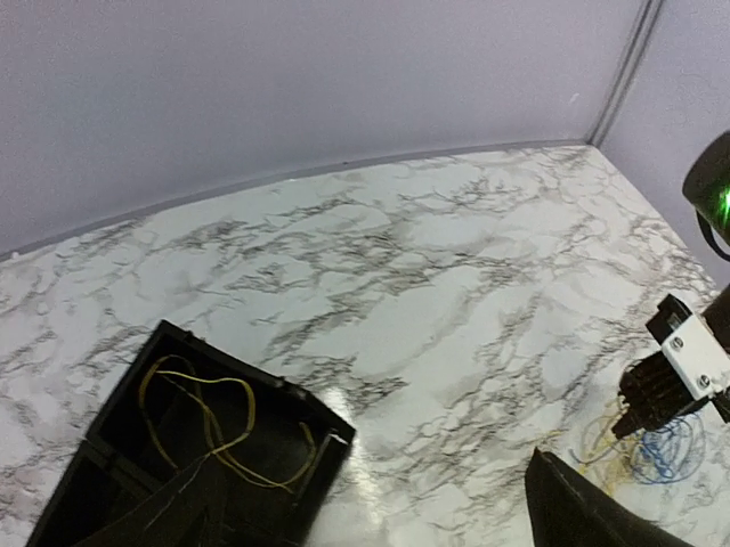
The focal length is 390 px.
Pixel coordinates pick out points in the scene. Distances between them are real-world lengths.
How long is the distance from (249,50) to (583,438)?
55.8cm

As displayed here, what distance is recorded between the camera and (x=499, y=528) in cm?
27.3

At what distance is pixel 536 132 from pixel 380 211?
15.22 inches

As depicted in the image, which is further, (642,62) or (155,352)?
(642,62)

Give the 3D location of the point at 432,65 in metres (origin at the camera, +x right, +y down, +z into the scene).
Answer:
(0.085, -0.301, 0.476)

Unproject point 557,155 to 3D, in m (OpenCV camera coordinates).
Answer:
(0.335, -0.227, 0.618)

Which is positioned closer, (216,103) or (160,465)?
(160,465)

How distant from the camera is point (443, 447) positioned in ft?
1.044

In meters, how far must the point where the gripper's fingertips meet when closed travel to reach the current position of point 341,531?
0.234

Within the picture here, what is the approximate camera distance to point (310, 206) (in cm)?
48.7

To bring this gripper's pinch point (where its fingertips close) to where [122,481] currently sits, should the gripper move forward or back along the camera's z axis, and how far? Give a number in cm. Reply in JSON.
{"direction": "forward", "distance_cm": 11.3}

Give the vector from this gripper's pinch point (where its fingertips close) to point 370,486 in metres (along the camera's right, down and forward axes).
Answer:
(-0.003, 0.120, 0.202)

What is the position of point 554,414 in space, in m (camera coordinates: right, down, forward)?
(0.182, 0.132, 0.339)

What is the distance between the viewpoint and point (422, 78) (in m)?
0.489

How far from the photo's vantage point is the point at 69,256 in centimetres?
41.4

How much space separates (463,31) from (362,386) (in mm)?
471

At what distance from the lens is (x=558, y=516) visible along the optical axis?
0.074 meters

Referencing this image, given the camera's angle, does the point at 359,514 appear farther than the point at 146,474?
Yes

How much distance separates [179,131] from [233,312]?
250 millimetres

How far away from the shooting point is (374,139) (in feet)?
1.811

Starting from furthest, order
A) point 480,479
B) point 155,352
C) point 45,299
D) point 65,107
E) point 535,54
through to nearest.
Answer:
1. point 535,54
2. point 45,299
3. point 65,107
4. point 480,479
5. point 155,352

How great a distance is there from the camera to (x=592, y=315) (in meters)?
0.413

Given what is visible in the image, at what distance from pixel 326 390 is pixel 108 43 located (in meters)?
0.443

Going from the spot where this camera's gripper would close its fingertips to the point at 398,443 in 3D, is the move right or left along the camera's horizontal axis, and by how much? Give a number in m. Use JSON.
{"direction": "right", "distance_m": 0.022}

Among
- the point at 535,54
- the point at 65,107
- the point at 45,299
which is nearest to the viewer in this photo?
the point at 65,107

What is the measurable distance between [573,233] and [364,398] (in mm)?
375

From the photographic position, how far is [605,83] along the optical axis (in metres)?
0.587
